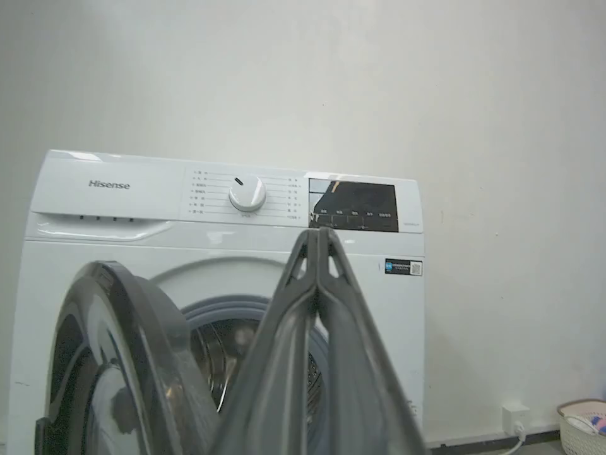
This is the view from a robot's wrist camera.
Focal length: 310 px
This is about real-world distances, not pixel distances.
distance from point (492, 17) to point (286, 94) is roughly 90.0 cm
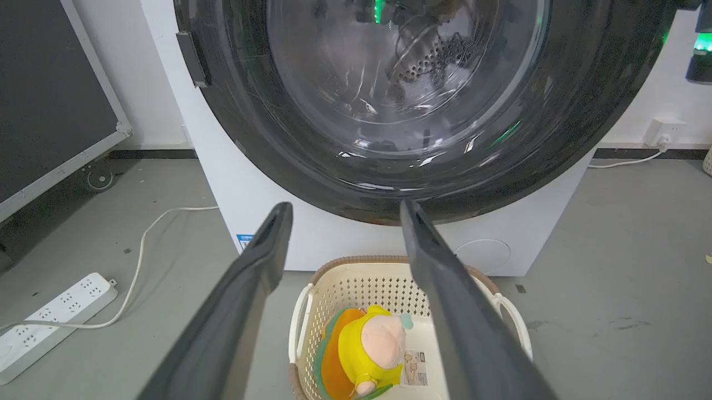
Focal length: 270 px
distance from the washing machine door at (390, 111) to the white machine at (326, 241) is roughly 27.1 cm
